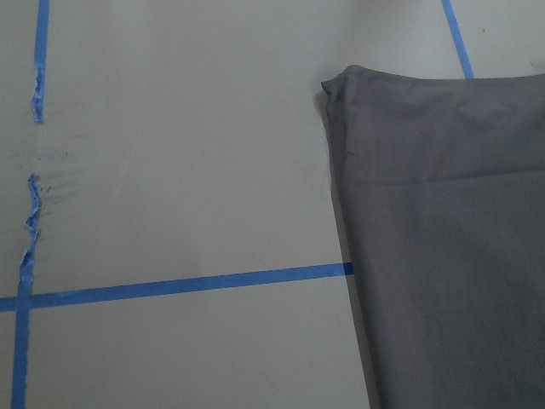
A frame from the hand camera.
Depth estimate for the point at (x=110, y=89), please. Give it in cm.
34.3 cm
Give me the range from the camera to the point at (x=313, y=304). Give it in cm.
30.5 cm
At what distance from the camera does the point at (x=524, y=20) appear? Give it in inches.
16.3 in
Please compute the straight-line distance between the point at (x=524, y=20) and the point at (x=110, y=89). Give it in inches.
16.7 in
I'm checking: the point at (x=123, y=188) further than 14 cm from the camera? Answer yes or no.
yes
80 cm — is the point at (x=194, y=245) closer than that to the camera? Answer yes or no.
yes
